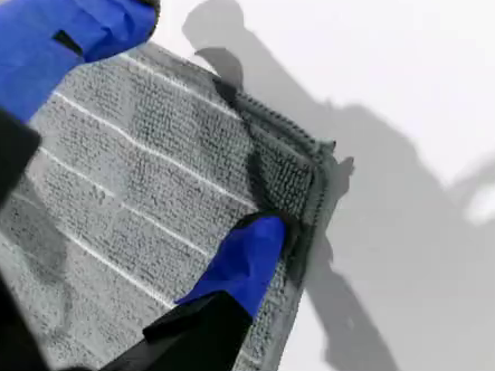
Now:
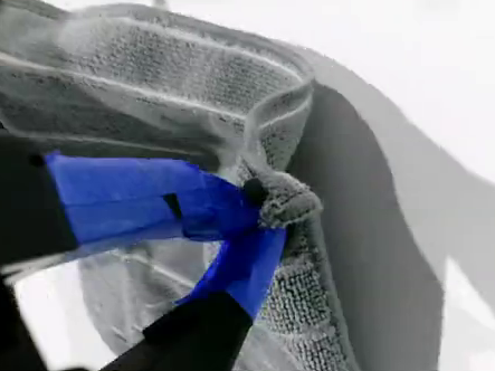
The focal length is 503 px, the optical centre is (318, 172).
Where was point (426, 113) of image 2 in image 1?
[279, 39]
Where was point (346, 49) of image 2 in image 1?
out of view
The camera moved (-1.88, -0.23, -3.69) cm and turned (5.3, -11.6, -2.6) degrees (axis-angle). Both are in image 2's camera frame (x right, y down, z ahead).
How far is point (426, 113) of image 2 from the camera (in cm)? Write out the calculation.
Match in image 1: (279, 39)
Lens distortion: small
Without the rotation = (279, 39) rotated by (-5.3, 11.6, 2.6) degrees = (386, 88)
Disparity in x = 386 - 426 = -40 px
Pixels from centre = 386 - 318 = 68 px
Depth = (focal length · move right - pixels from centre · move ahead) / disparity = (503 · (-1.88) - 68 · (-3.69)) / (-40) = (-945.64 - (-250.92)) / (-40) = -694.72 / (-40) = 17.4 cm
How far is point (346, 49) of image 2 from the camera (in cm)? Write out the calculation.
Match in image 1: out of view, so can't triangulate
Depth by eye ≈ 18.5 cm
